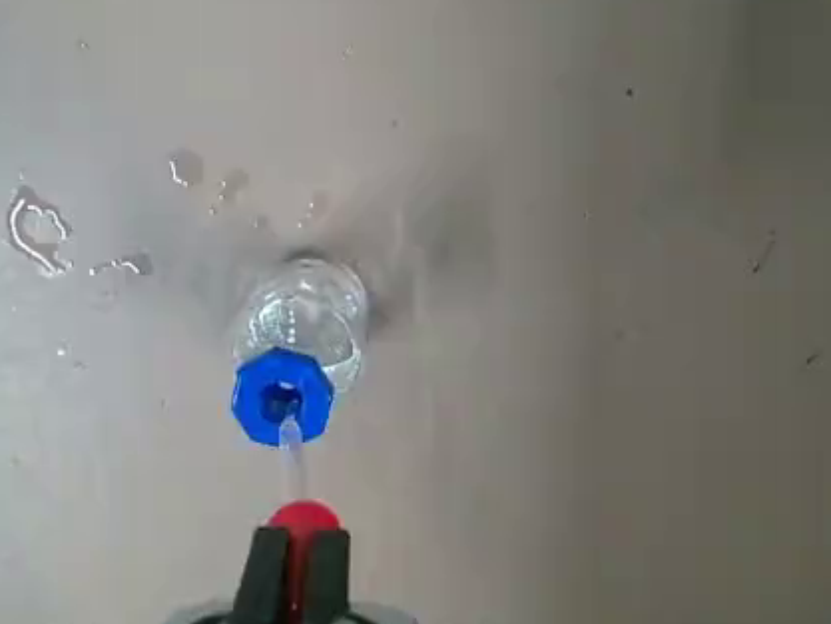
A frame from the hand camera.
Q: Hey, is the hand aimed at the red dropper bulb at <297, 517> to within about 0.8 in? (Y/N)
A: Y
